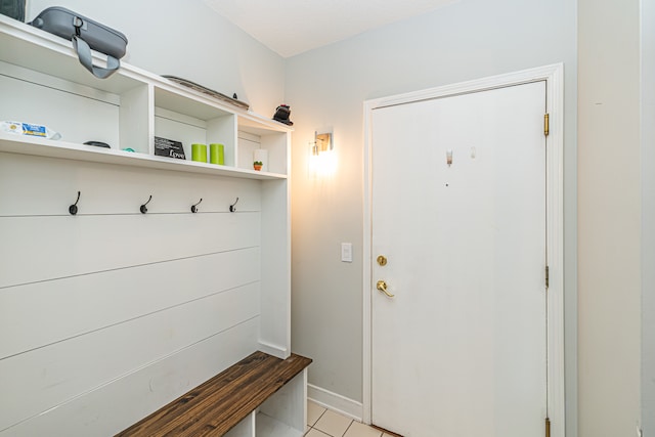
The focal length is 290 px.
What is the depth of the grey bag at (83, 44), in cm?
94.7
